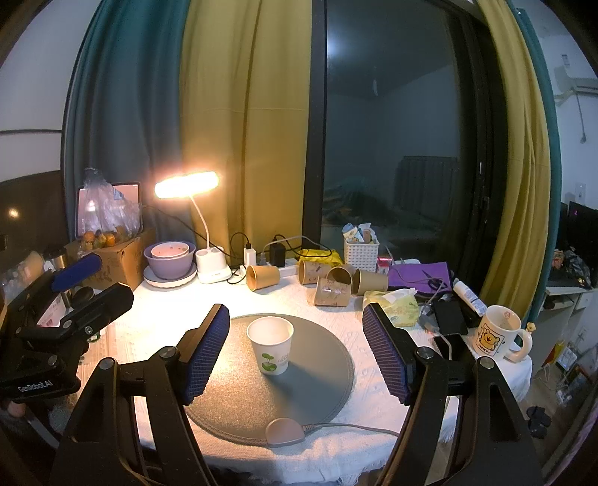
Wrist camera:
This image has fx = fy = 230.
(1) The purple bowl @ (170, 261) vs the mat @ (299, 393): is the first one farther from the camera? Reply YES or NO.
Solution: YES
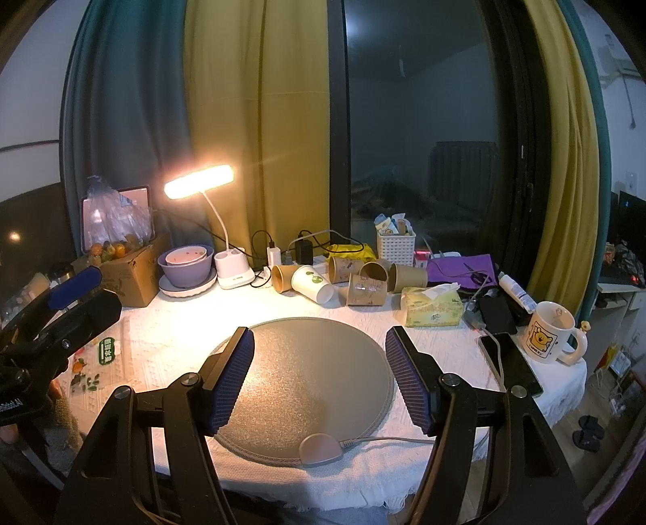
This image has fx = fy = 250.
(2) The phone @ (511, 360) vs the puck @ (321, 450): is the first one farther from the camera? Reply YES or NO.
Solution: YES
